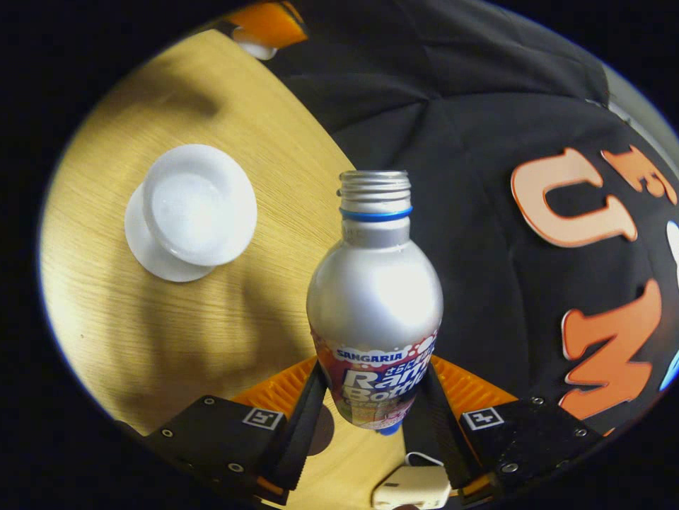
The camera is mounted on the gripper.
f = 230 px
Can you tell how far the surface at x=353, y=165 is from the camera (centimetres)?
About 66.2 centimetres.
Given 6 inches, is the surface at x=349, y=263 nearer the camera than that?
Yes.
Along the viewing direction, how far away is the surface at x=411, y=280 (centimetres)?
About 7.8 centimetres.
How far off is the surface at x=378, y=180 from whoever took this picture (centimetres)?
About 7.2 centimetres.
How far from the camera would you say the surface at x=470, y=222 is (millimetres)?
About 417 millimetres.
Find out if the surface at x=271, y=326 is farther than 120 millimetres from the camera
Yes.
